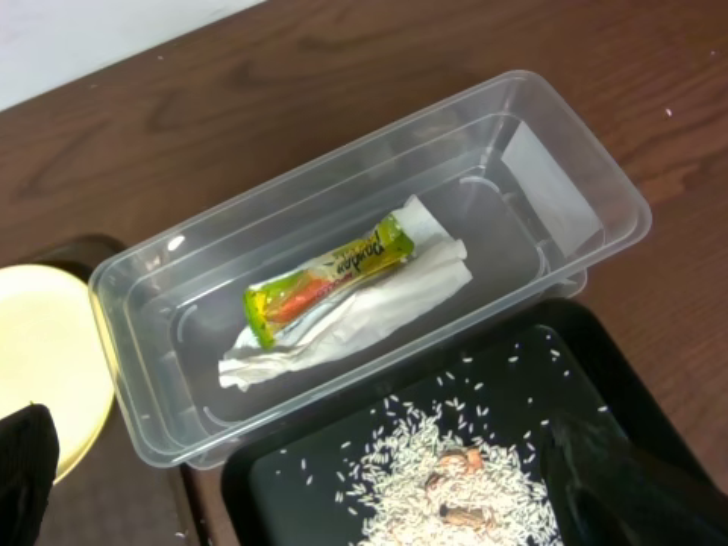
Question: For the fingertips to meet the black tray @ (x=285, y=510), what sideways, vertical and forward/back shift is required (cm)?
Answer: 1 left, 22 down, 17 forward

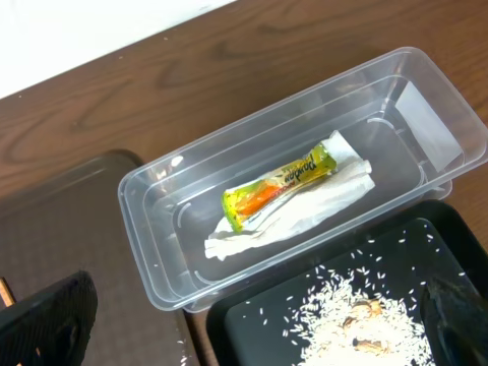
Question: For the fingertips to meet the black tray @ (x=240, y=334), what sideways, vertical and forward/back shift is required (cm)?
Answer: 2 left, 22 down, 17 forward

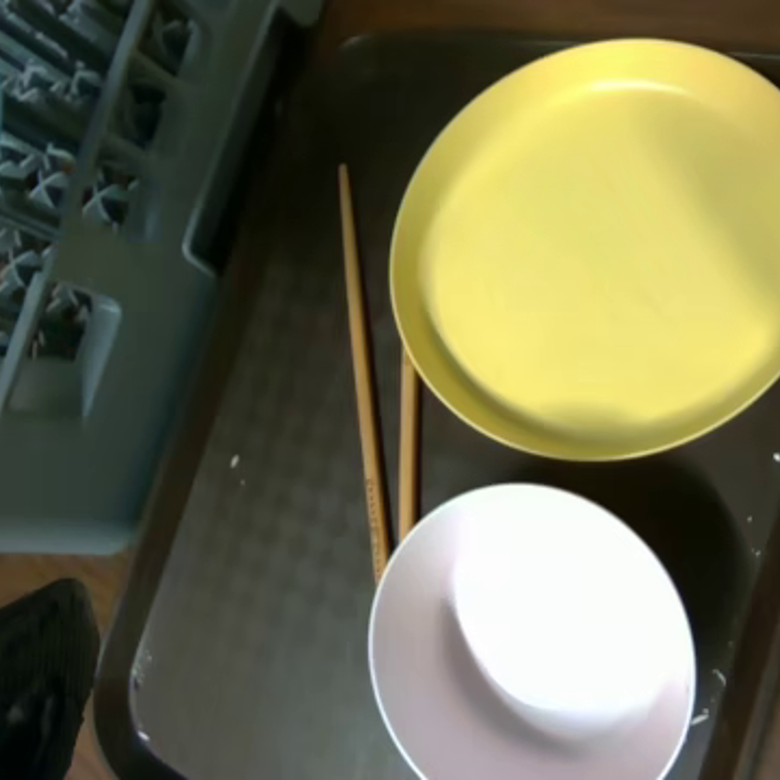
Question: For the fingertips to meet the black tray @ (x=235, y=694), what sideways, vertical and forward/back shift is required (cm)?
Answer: 10 left, 21 down, 18 forward

